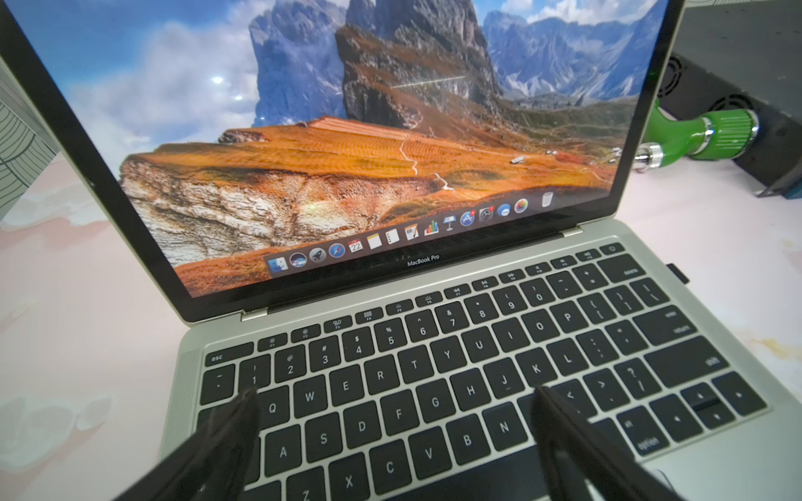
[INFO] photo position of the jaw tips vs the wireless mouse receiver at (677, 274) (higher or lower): lower
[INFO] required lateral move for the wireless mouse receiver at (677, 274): right
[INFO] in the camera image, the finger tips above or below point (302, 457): above
